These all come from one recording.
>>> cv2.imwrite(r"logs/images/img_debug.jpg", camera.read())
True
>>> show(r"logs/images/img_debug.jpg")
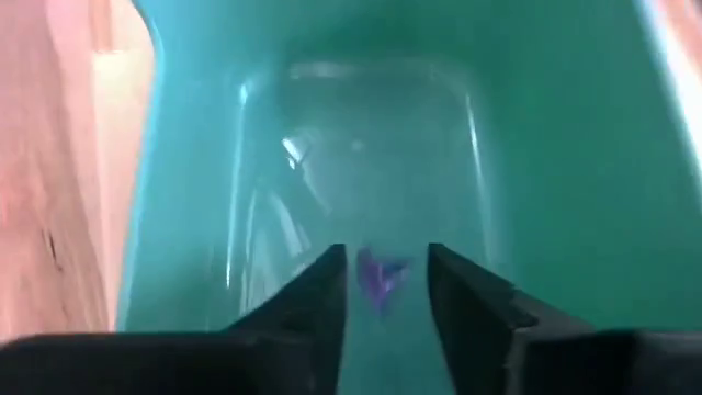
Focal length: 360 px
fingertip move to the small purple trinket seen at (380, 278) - left by 1 millimetre, down by 27 millimetres, forward by 29 millimetres
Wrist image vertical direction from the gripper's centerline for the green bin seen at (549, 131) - up
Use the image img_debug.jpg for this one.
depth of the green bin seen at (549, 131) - 131 millimetres
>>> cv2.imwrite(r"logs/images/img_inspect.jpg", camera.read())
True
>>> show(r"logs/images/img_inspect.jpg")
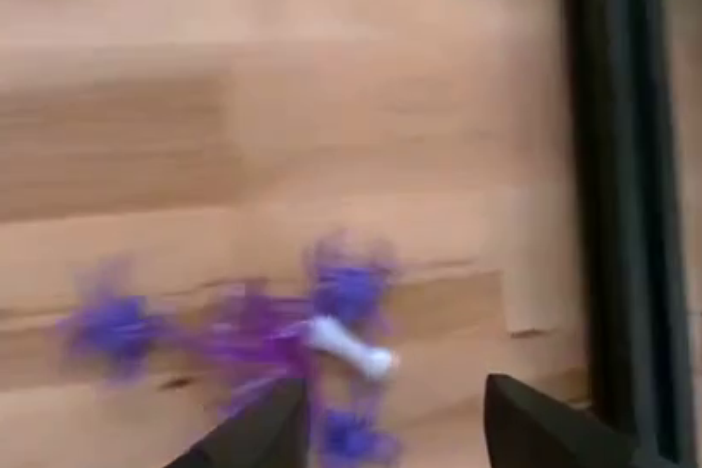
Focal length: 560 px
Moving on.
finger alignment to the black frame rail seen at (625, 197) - right by 66 millimetres, up by 28 millimetres
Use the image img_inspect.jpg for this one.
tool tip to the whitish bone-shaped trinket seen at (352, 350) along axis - 46 millimetres
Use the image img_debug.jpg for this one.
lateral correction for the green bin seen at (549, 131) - right by 60 millimetres
